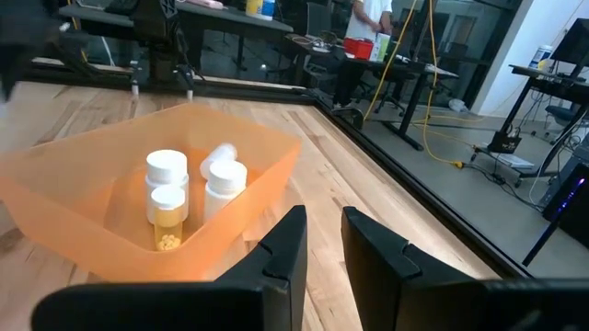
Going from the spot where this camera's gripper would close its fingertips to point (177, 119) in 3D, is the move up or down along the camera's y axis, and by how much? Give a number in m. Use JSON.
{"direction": "up", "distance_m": 0.085}

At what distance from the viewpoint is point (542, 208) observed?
2489 mm

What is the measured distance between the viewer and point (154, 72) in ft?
2.041

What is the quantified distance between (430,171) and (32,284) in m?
2.869

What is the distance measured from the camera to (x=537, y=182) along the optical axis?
292.3cm

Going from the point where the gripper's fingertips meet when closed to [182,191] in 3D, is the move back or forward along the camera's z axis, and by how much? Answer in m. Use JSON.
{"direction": "forward", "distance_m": 0.144}

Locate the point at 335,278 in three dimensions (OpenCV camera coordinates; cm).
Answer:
(3.4, 10.7, 28.6)

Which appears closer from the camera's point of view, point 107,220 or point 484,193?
point 107,220

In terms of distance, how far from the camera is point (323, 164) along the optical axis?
0.496 m

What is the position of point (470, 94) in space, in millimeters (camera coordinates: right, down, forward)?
(2502, -1055, 4333)

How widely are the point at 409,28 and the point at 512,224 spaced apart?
2329 mm

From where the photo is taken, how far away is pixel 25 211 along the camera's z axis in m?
0.231

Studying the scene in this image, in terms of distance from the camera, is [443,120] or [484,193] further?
[443,120]

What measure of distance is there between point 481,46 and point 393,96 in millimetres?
1528

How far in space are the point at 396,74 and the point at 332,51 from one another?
0.802 m

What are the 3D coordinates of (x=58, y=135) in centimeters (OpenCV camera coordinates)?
(-33.2, -4.2, 40.6)

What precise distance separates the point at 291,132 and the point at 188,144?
0.683ft

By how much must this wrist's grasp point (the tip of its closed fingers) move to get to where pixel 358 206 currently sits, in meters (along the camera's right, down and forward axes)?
(0.069, 0.036, 0.294)

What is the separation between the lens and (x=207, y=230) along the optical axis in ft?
0.746

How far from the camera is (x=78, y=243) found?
220 mm

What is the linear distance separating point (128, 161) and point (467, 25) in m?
4.608

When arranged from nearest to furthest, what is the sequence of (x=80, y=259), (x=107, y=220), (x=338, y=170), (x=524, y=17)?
(x=80, y=259), (x=107, y=220), (x=338, y=170), (x=524, y=17)

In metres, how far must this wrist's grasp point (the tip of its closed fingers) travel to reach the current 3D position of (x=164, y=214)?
0.184

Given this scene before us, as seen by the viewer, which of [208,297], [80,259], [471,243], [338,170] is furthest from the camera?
[338,170]

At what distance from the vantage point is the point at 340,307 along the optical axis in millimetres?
258

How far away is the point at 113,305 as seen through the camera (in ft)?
0.116

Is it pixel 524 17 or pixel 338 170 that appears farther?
pixel 524 17
